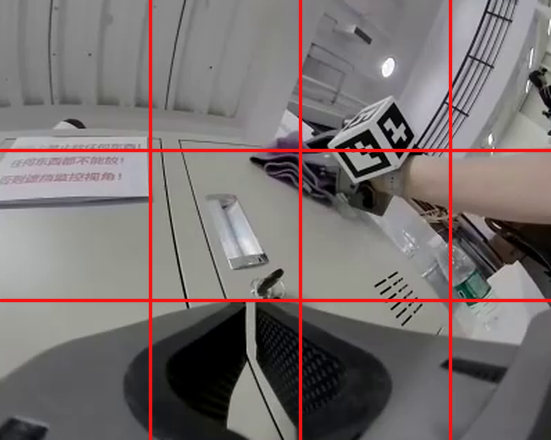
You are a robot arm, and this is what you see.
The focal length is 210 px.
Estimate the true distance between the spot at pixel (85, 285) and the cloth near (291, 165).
312 millimeters
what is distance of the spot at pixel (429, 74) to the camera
3933 millimeters
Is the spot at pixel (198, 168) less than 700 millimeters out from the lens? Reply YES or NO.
YES
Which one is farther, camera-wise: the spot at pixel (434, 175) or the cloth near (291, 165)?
the cloth near (291, 165)
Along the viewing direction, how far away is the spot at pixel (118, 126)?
922 millimeters
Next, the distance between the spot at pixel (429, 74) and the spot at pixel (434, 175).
6308 millimeters
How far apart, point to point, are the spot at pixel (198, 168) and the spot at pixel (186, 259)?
154 millimeters
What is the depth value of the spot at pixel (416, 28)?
3308 millimeters
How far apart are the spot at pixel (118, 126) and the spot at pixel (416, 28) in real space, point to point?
6275 millimeters
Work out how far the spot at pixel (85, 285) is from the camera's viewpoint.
123 millimeters
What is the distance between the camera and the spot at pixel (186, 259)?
180 millimeters
